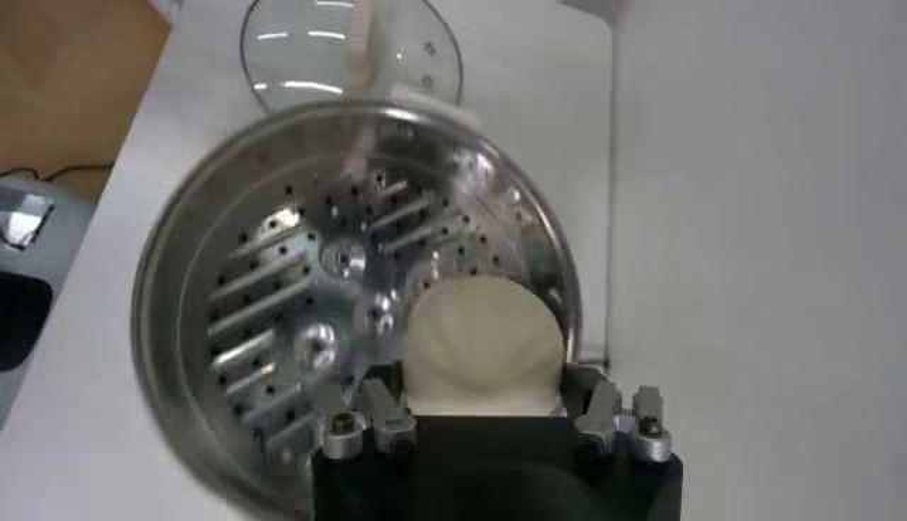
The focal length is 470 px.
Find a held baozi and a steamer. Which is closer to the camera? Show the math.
Held baozi: pixel (478, 343), depth ≈ 22.3 cm
Steamer: pixel (271, 303), depth ≈ 36.2 cm
Depths: 22.3 < 36.2
Closer: held baozi
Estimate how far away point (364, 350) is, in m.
0.371
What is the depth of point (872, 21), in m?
0.362
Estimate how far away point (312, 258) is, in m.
0.379
